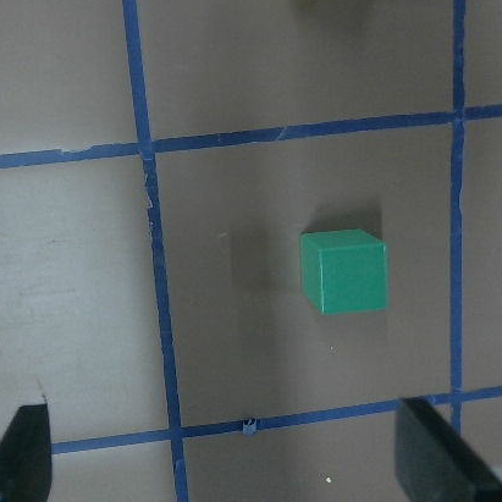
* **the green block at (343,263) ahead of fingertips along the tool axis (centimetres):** 24
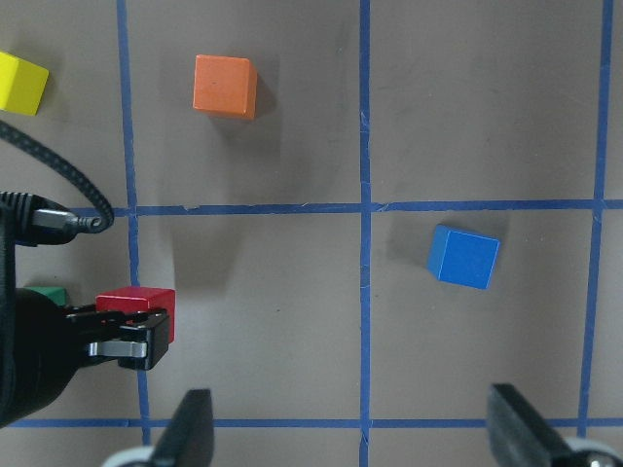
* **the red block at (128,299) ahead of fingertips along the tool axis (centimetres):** 20
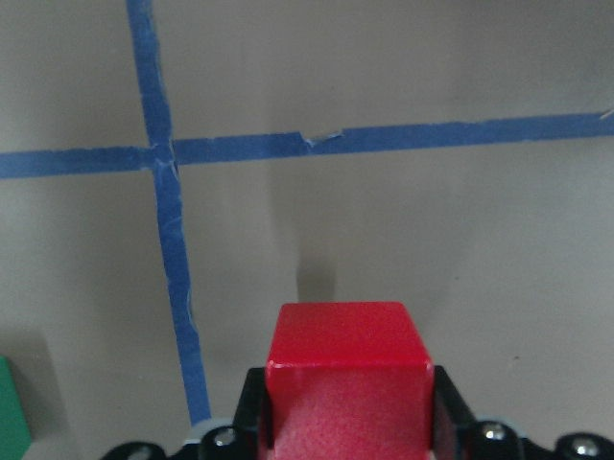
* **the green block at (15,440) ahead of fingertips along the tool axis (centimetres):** 3
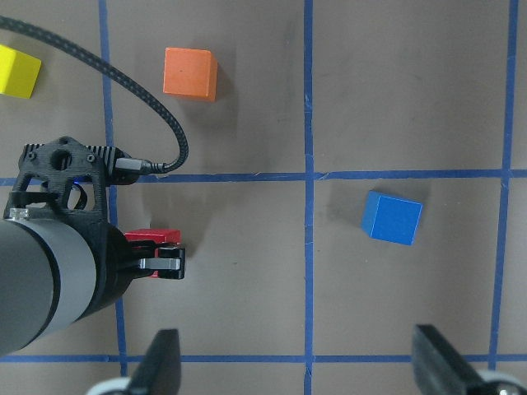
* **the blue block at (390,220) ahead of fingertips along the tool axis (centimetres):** 26
